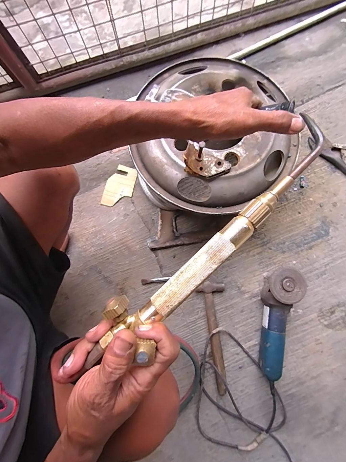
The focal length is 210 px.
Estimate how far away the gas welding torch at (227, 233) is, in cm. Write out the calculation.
Opposite edges: (306, 114), (84, 367)
Actual span ~ 34.6 cm
Apparent span = sqrt((306 - 84)**2 + (367 - 114)**2) = 337 px
Distance from the camera = focal length * actual span / apparent span = 210 * 34.6 / 337 = 21.6 cm
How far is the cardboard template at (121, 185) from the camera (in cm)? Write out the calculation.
Opposite edges: (123, 165), (110, 207)
Actual span ~ 14.6 cm
Apparent span = sqrt((123 - 110)**2 + (207 - 165)**2) = 44 px
Distance from the camera = focal length * actual span / apparent span = 210 * 14.6 / 44 = 69.7 cm
